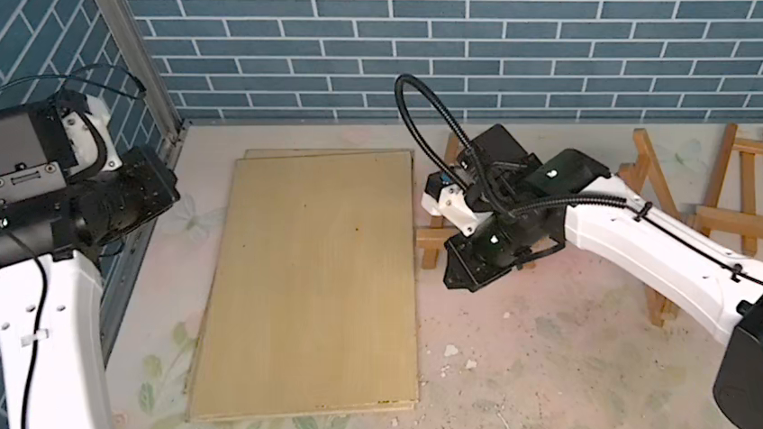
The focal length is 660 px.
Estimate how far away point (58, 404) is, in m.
0.416
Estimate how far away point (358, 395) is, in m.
0.884
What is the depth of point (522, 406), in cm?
90.0
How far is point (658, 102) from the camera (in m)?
1.239
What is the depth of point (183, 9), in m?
1.084
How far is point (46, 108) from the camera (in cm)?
54.9
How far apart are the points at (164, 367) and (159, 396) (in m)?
0.041
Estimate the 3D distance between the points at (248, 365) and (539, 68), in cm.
68.0
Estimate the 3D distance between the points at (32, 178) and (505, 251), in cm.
44.9
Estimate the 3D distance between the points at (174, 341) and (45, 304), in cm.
55.1
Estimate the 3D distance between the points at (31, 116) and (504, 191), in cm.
42.1
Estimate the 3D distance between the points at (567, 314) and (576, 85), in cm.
43.4
